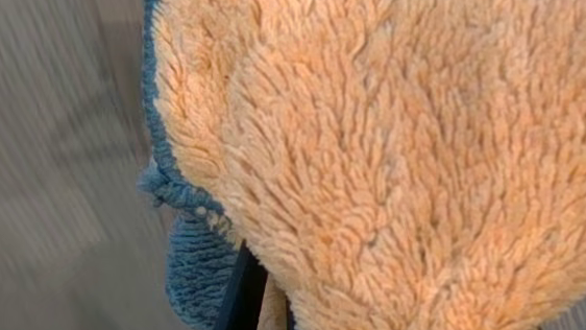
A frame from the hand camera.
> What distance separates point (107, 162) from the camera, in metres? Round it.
0.34 m
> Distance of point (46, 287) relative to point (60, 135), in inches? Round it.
4 in
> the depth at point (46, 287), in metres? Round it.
0.37 m
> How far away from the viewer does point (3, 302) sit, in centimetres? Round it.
37 cm
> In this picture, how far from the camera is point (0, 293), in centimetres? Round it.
37 cm
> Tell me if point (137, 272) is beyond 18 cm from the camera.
yes
